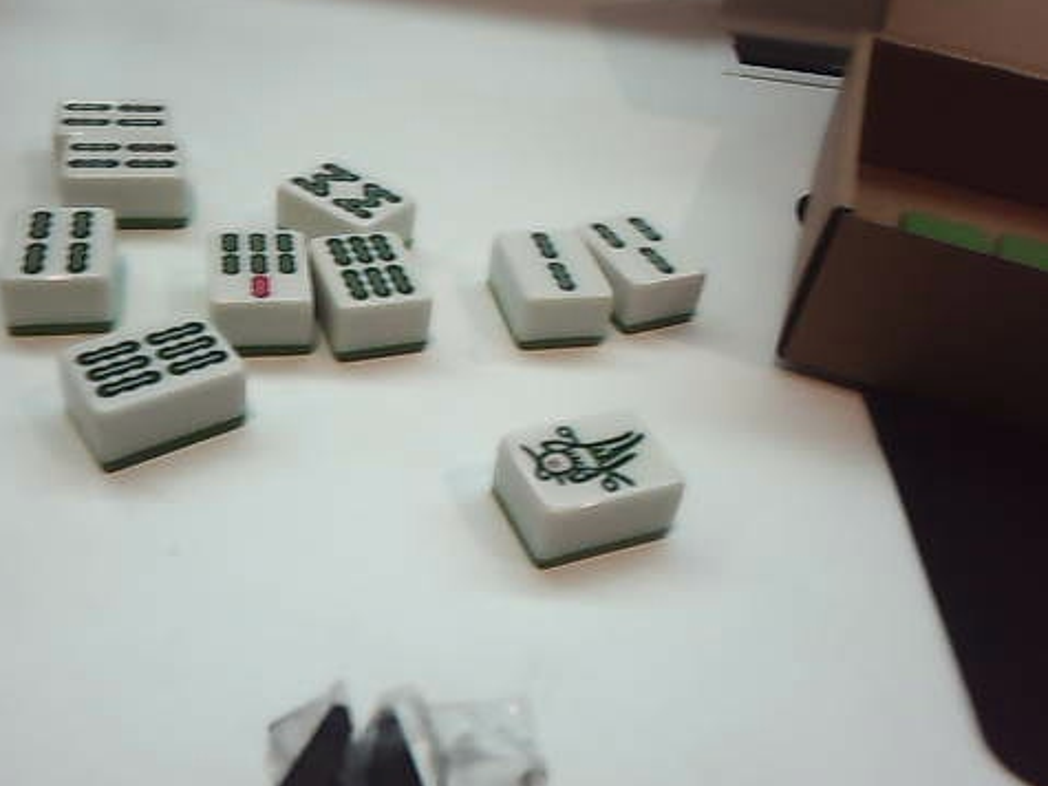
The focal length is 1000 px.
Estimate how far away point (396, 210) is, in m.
0.37
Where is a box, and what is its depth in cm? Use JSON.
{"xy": [1024, 144], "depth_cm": 45.6}
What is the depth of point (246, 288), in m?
0.32
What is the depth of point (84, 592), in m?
0.25
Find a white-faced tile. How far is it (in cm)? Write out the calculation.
Location: (587, 486)
Endpoints: (502, 506), (670, 462)
Size in the image = √((670 − 502)² + (506 − 462)²) = 174 px
Real size ≈ 4.8 cm
Distance = focal length × real size ÷ size in the image = 1000 × 4.8 ÷ 174 = 27.6 cm
